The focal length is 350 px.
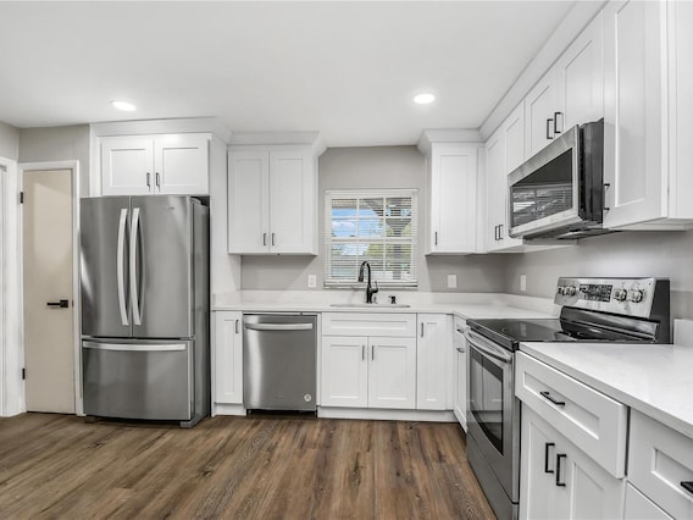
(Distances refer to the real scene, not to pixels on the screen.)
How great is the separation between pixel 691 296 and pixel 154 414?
3.43 m

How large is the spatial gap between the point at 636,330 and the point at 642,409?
873 mm

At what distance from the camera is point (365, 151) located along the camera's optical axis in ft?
11.5

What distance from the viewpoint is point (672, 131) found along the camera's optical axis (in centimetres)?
111

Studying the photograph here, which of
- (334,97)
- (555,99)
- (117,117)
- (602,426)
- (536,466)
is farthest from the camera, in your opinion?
(117,117)

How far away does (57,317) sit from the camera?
10.3 feet

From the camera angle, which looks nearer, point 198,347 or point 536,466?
point 536,466

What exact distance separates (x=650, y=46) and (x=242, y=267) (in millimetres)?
3339

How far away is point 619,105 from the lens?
133 centimetres

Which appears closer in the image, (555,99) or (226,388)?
(555,99)

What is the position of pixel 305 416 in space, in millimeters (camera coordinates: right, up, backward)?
(-339, -1320, -2953)

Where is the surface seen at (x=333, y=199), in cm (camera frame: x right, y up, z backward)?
(-12, 61, -354)

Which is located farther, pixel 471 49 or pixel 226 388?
pixel 226 388

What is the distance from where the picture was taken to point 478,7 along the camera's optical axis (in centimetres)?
162

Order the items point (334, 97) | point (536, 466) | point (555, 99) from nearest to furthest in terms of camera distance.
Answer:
point (536, 466)
point (555, 99)
point (334, 97)

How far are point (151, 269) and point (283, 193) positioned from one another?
1.25 metres

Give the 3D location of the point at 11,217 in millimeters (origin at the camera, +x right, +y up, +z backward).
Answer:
(-2877, 361, -3134)

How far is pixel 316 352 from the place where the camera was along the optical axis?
2911 mm

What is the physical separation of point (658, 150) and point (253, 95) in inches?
92.6

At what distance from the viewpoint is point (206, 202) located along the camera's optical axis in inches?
125

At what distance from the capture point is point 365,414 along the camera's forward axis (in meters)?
2.90

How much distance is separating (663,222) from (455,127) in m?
2.03

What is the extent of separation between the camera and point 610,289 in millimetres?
1664
